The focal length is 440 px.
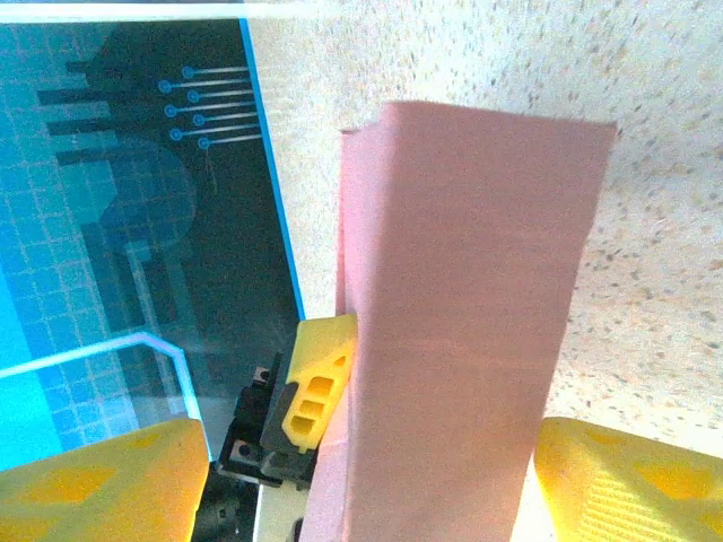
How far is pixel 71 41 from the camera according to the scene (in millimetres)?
637

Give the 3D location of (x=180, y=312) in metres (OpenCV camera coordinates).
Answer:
(-0.306, 0.061, 0.738)

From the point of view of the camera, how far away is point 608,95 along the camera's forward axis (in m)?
0.170

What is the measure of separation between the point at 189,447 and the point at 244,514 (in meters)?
0.205

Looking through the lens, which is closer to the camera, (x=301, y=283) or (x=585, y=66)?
(x=585, y=66)

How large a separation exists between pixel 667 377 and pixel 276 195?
2.252 ft

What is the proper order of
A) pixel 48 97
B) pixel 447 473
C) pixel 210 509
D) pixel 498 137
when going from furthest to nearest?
pixel 48 97 → pixel 210 509 → pixel 447 473 → pixel 498 137

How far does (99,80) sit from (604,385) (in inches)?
29.97

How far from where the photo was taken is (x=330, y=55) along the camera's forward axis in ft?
1.319

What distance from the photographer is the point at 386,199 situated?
71mm

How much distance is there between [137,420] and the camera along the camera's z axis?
0.729 meters

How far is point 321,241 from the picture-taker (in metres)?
0.554

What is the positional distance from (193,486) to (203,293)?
2.305 ft

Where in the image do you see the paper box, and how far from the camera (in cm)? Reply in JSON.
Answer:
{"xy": [464, 316], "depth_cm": 8.1}

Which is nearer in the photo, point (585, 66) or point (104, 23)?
point (585, 66)

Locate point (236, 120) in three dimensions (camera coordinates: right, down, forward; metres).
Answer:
(-0.213, -0.262, 0.741)

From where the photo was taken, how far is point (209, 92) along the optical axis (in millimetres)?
719

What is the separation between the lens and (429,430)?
8.8cm
